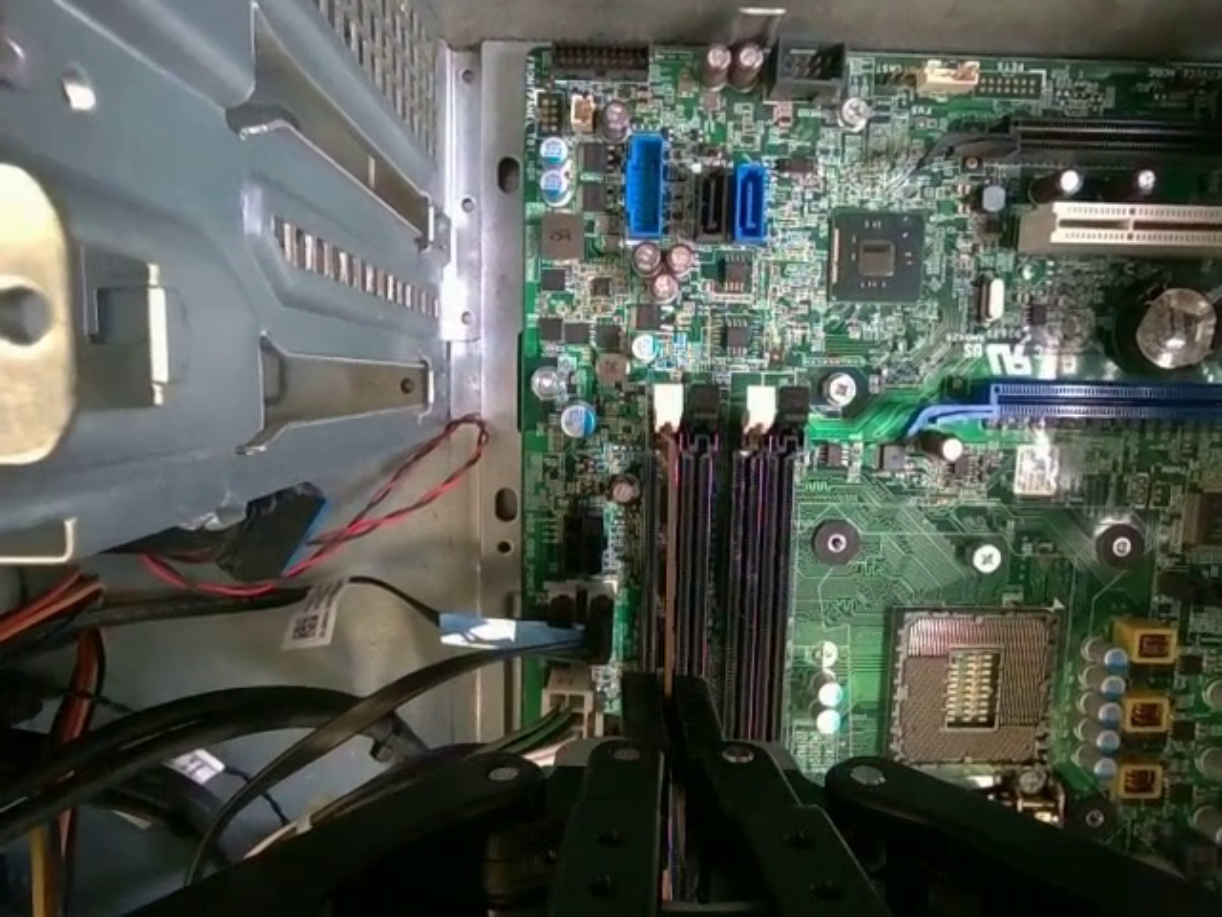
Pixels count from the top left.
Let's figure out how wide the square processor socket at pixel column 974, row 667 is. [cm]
4.2 cm

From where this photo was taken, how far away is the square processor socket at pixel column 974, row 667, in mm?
196 mm

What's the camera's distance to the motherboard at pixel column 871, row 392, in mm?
188 mm

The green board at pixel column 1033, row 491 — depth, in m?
0.192 m

